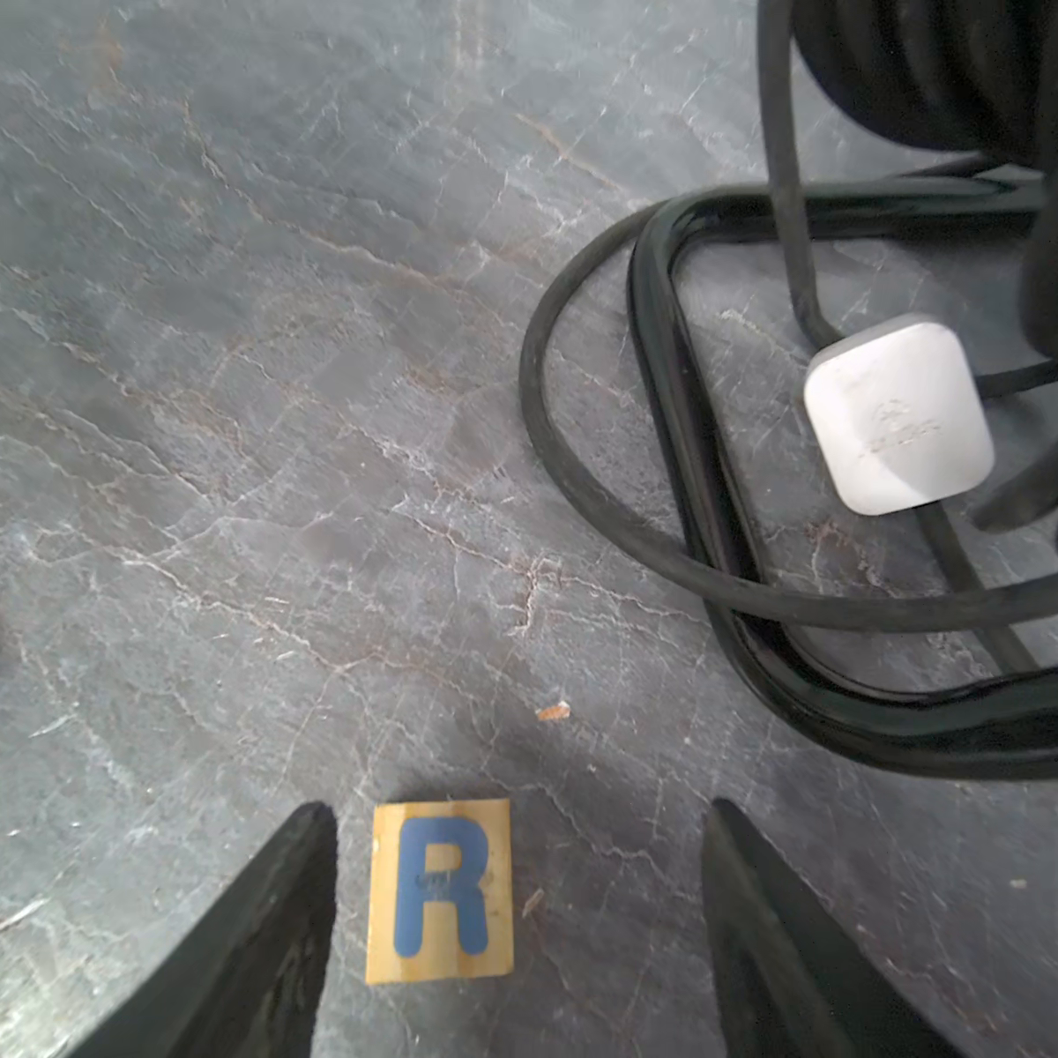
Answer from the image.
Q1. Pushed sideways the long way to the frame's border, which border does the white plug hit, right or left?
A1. left

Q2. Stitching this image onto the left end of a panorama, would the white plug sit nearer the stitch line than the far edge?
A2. yes

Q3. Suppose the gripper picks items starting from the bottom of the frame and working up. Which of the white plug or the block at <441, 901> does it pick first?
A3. the block

